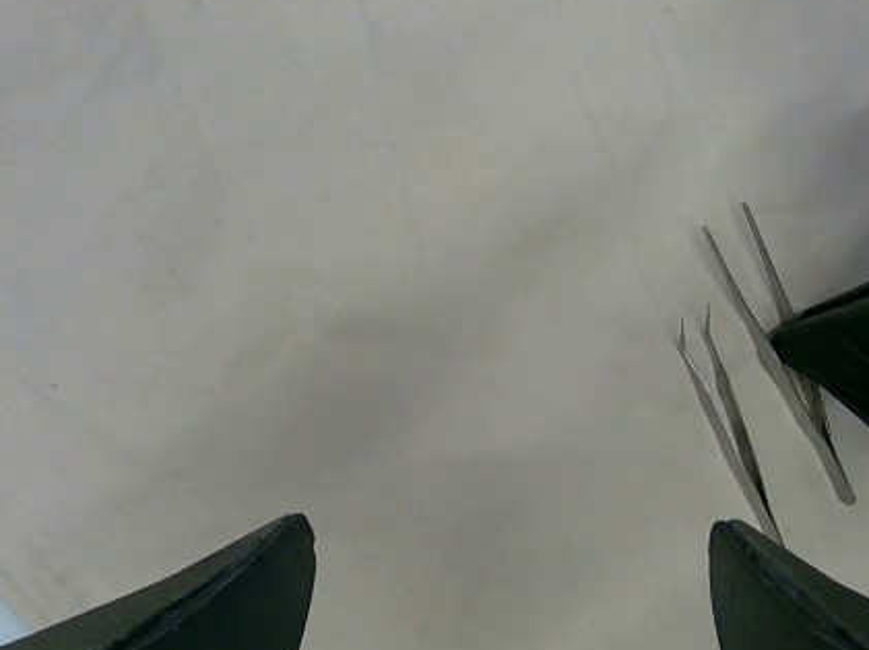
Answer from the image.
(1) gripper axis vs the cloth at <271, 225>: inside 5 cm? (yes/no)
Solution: no
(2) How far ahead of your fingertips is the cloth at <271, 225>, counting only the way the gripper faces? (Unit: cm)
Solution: That'd be 15.5 cm.
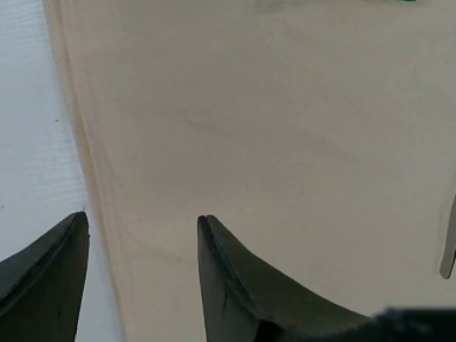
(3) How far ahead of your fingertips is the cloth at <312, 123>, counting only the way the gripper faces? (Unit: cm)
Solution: That'd be 12.6 cm.
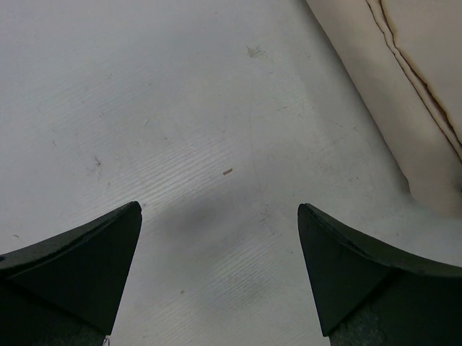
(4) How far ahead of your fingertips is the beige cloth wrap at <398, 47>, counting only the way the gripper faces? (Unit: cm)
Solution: That'd be 18.0 cm.
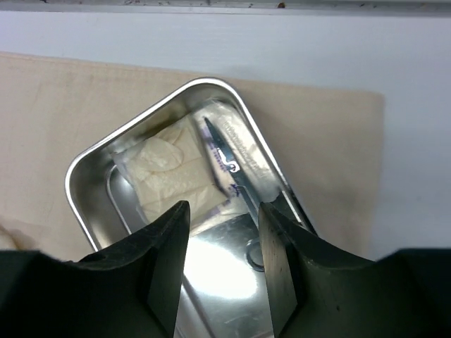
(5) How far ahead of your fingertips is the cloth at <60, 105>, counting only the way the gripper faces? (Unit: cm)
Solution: That'd be 13.9 cm.
